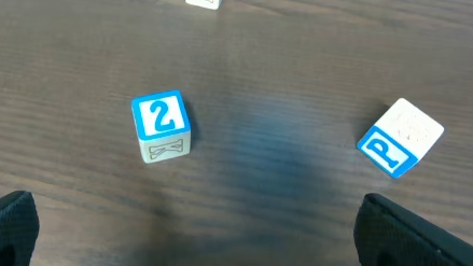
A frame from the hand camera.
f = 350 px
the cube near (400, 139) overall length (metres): 0.041
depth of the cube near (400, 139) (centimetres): 19.8
